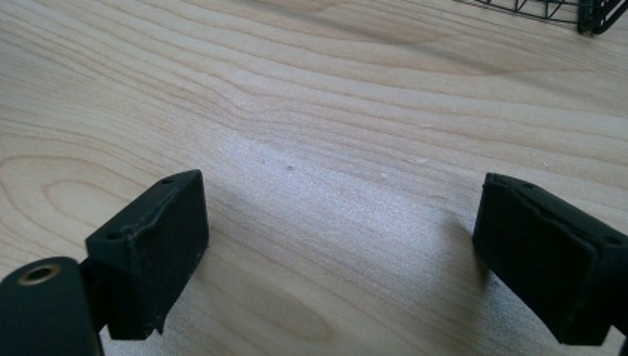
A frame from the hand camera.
### Can you tell how far the surface at (572, 45) is from the camera? Measure in centimeters. Answer in JSON.
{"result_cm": 13.8}

### Depth estimate for the surface at (568, 267), please. Measure in centimeters. Answer in JSON.
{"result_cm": 6.2}

### Check if the surface at (576, 49) is closer to camera than the surface at (338, 328). Answer in JSON.
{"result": false}

### Check whether the distance from the camera to the surface at (501, 195) exceeds 10 cm. Answer in JSON.
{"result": false}

### Give me the depth of the surface at (502, 85). Measure in centimeters. Answer in JSON.
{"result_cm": 12.8}

### Any idea how far the surface at (568, 267) is from the surface at (520, 284)? Measure in centimeters. Answer in JSON.
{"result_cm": 1.3}

### what depth is the surface at (520, 284) at
Measure in centimeters. Answer in JSON.
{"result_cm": 7.3}

### Say how far the surface at (576, 49) is from the surface at (501, 195). Measure in centimeters. Answer in JSON.
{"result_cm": 10.6}

